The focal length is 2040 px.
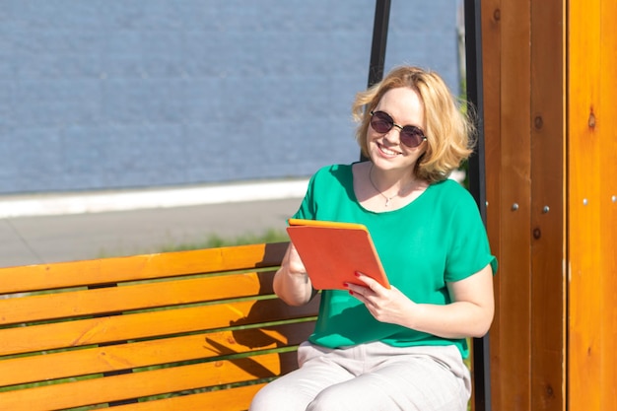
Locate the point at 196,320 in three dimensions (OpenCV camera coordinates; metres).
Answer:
(-0.37, 0.38, 6.76)

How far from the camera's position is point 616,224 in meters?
6.31

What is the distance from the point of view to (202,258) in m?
6.84

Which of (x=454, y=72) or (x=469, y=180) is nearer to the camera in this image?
(x=469, y=180)

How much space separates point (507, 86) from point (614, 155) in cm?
39

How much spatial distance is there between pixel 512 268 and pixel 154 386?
122 centimetres

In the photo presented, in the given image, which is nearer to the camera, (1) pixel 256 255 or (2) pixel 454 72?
(1) pixel 256 255

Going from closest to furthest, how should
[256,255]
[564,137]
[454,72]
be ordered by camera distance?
[564,137] < [256,255] < [454,72]

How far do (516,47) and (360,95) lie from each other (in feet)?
1.72

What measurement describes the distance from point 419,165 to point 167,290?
1.07 metres

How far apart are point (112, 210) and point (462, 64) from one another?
6.55 metres

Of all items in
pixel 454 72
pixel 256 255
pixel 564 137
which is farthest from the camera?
pixel 454 72

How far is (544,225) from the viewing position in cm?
611

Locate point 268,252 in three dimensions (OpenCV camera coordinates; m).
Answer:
(-0.14, 0.16, 7.05)

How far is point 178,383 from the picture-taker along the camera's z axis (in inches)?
262

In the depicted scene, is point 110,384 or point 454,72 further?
point 454,72

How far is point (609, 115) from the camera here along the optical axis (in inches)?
244

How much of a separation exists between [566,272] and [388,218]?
55cm

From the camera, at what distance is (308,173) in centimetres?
2661

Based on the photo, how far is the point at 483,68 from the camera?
6.48m

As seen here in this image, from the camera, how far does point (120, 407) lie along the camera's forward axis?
6.50 m

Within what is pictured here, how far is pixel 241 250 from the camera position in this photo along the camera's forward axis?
22.8 feet

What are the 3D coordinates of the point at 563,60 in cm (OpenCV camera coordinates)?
(73, -42, 588)
